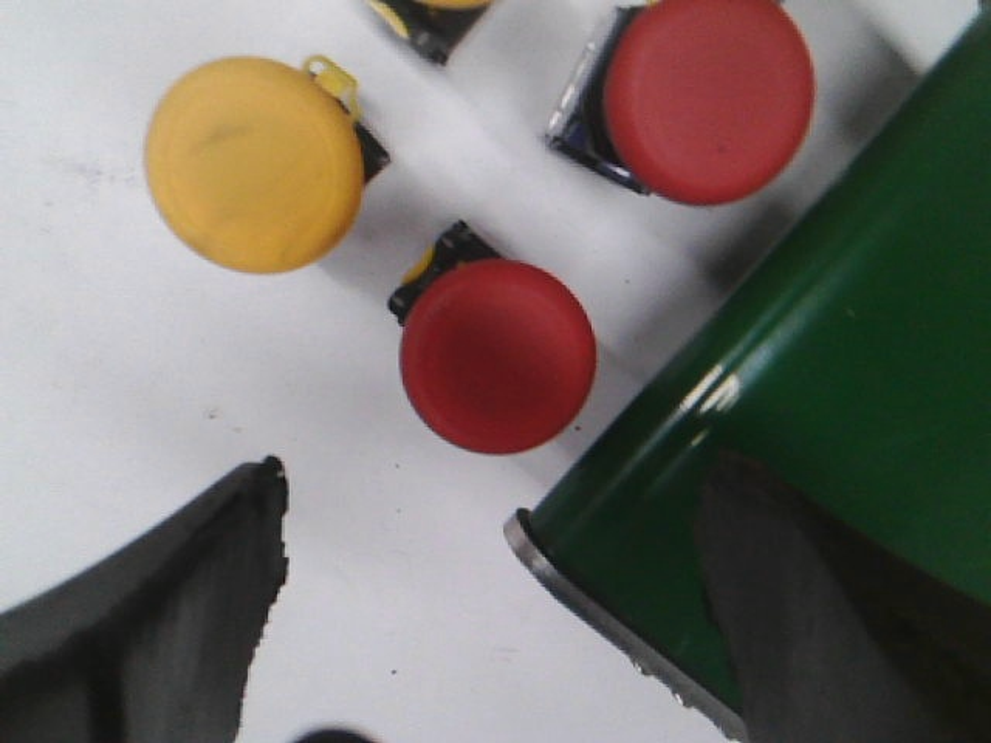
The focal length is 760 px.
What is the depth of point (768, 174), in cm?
14.2
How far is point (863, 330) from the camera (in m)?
0.156
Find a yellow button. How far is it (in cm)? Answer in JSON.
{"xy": [253, 150], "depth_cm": 13.6}
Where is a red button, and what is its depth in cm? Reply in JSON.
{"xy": [709, 81], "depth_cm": 13.7}
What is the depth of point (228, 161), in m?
0.136
